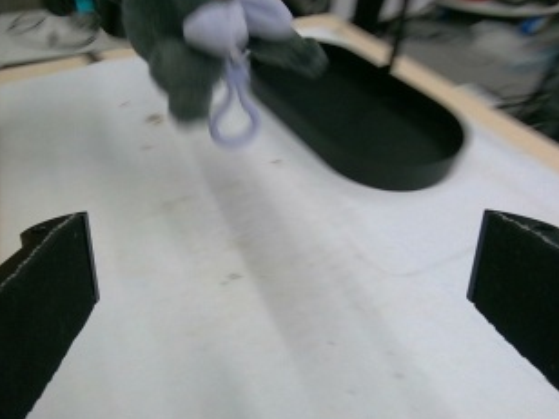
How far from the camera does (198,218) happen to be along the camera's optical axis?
33.7 centimetres

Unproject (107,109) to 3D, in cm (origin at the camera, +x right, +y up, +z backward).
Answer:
(-20.6, 12.0, -45.5)

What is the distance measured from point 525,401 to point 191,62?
27.1cm

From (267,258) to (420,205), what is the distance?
0.152 meters

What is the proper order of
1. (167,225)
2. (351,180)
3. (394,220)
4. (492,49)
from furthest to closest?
(492,49) > (351,180) > (394,220) > (167,225)

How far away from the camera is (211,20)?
0.557 ft

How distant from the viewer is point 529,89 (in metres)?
1.991

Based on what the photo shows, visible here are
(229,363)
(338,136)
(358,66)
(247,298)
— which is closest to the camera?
(229,363)

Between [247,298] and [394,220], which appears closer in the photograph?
[247,298]

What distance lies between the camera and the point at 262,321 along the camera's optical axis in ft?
0.891

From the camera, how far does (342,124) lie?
0.459 metres

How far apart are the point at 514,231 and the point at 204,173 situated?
1.052 feet

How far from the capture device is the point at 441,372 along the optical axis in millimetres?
258

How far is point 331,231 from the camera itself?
338mm

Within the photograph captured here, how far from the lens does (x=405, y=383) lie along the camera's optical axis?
25.0 centimetres

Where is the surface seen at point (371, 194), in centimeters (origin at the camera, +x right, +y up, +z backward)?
(8.3, 1.3, -37.4)

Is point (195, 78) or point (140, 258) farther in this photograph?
point (140, 258)

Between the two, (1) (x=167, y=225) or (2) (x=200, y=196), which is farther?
(2) (x=200, y=196)

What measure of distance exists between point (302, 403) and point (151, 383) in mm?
92

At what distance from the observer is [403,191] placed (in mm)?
381

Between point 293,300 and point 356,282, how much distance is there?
0.169 feet

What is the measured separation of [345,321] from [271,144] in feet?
0.702

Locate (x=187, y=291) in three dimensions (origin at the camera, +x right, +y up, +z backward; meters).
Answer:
(-0.068, -0.060, -0.285)
